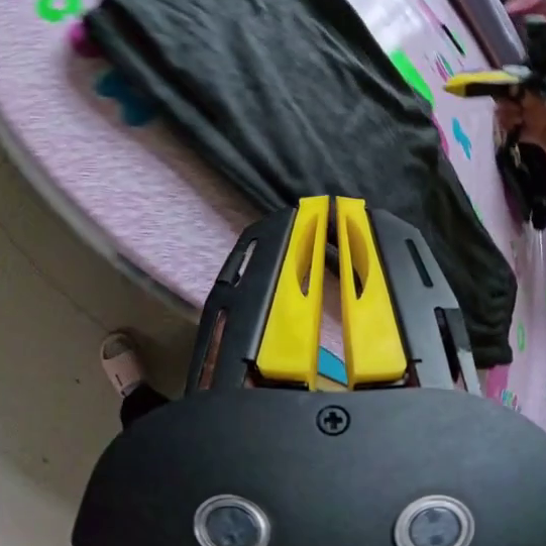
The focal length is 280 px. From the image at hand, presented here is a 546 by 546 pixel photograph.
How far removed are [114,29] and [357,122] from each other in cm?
25.0

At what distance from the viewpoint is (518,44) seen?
721mm

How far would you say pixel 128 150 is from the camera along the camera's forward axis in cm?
17.3

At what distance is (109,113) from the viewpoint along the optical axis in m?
0.16

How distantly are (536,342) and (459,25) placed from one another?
1.26 metres

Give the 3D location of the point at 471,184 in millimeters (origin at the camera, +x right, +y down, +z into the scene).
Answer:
(390, -163, 448)

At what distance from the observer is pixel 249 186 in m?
0.21

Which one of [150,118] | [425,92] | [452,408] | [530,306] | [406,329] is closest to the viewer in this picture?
[452,408]

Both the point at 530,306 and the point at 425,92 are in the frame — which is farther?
the point at 530,306

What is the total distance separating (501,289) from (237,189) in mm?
479

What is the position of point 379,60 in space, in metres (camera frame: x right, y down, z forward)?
(0.121, -0.259, 0.264)

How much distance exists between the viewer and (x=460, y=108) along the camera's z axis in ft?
1.58

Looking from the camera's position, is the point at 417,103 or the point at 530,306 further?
the point at 530,306

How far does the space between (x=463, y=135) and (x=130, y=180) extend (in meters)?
0.62

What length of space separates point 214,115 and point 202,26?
3.62 inches

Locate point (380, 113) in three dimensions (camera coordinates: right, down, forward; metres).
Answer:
(0.120, -0.182, 0.275)

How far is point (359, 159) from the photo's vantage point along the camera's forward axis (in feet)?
0.86

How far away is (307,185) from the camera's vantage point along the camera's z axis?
22.7 cm

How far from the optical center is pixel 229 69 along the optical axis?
0.20m

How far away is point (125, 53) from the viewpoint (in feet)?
0.52

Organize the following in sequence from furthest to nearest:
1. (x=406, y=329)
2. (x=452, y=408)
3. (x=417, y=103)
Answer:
(x=417, y=103), (x=406, y=329), (x=452, y=408)

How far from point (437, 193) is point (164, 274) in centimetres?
33.7

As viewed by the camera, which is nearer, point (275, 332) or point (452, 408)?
point (452, 408)
